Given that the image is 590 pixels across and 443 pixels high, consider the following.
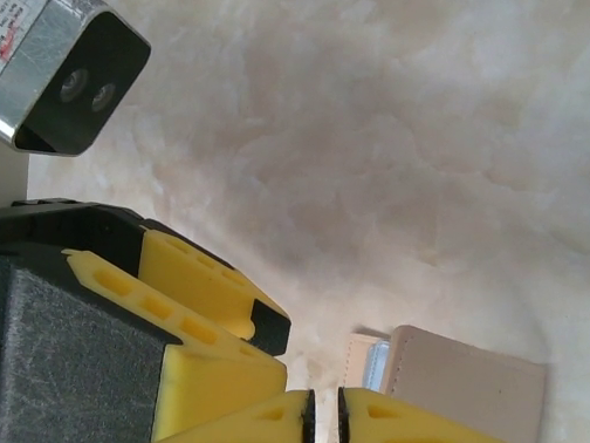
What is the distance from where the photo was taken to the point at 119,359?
0.317ft

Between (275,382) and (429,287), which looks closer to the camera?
(275,382)

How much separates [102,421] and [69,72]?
84 mm

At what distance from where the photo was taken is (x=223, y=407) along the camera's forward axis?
0.11 metres

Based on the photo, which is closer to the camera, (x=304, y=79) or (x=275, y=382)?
(x=275, y=382)

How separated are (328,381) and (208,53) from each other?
0.23 m

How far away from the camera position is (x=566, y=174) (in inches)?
6.91

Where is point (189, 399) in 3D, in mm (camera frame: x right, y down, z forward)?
(-23, 38, 99)

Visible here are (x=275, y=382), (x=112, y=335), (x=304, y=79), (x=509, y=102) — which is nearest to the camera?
(x=112, y=335)

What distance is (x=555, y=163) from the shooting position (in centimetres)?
17.9

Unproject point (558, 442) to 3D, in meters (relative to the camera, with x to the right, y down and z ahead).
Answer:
(0.095, 0.079, 0.156)

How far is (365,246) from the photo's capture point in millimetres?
219

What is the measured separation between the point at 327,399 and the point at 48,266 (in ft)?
0.49

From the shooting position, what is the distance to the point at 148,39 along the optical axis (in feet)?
1.21

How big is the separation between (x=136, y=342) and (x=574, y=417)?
0.15 m

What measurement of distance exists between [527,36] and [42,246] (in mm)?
202

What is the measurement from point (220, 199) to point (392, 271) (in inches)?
4.78

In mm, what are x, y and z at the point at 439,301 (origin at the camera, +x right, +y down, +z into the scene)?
(62, 34, 193)

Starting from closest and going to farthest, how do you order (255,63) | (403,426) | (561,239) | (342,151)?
(403,426)
(561,239)
(342,151)
(255,63)

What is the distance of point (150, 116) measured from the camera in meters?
0.34

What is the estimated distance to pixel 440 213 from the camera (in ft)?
0.66

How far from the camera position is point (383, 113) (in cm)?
23.1

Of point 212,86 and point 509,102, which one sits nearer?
point 509,102
